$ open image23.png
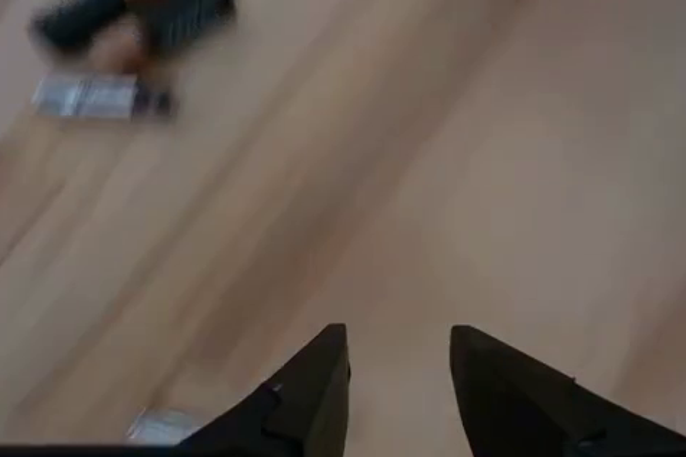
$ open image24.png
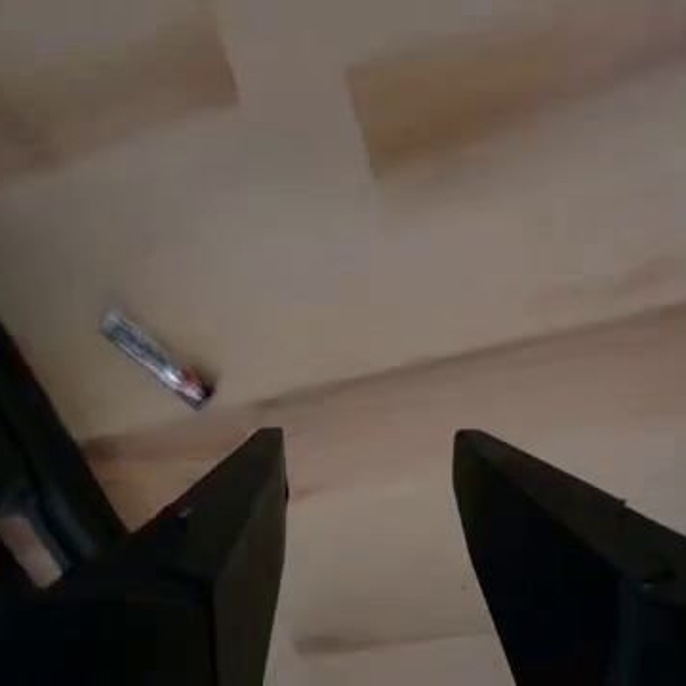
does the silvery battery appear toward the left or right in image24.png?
Left.
